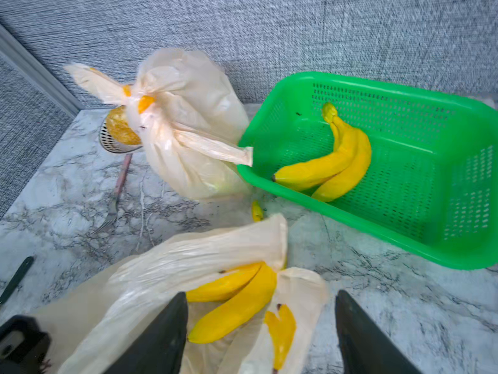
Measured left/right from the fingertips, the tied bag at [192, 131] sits 9.8cm to the left.
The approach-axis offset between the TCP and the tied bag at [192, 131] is 22.8cm.
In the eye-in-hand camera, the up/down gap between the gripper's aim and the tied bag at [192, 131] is 1.8cm up.
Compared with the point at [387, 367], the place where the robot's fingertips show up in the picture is higher.
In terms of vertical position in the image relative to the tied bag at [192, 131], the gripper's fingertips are further down.
